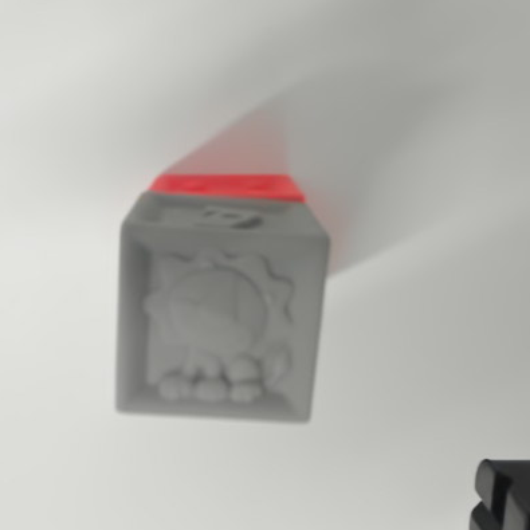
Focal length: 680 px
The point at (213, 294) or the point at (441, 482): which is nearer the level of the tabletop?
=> point at (441, 482)
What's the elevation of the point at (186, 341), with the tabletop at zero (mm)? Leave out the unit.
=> 106
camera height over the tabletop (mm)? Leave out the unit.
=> 279
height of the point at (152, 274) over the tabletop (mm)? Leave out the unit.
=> 105
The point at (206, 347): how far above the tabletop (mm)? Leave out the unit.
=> 107
